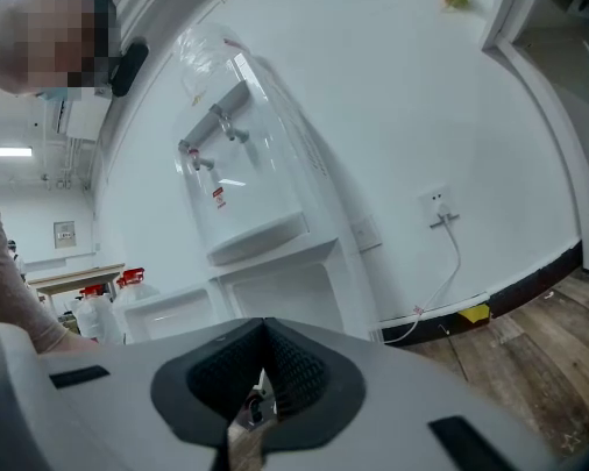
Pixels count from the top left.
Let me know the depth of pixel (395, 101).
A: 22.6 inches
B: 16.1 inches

B

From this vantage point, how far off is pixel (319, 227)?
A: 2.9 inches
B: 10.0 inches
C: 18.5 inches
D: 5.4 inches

B

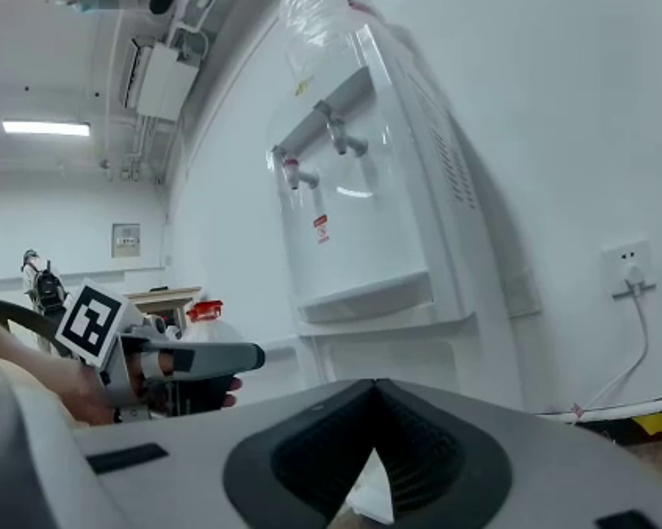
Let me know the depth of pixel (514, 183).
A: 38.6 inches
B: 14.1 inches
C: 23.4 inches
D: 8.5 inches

B

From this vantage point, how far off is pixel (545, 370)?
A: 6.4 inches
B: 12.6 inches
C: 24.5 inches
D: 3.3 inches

B

